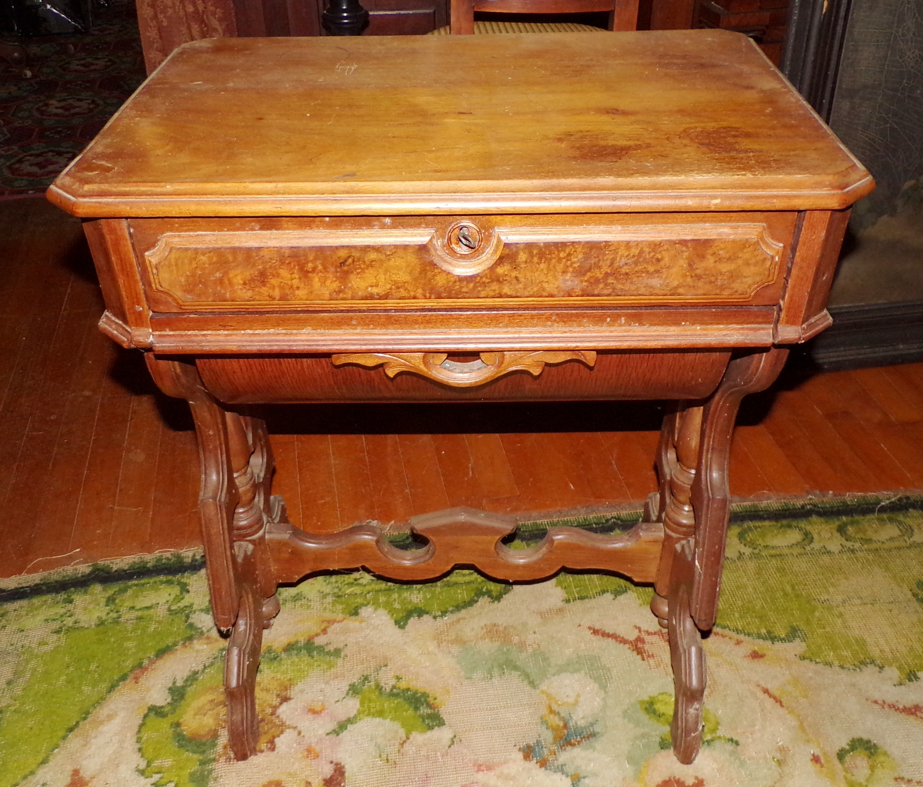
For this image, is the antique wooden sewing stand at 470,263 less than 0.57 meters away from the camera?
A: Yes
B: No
B

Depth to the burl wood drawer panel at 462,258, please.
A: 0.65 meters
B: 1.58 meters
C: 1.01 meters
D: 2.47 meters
C

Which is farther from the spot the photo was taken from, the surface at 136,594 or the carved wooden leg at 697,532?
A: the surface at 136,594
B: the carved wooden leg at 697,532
A

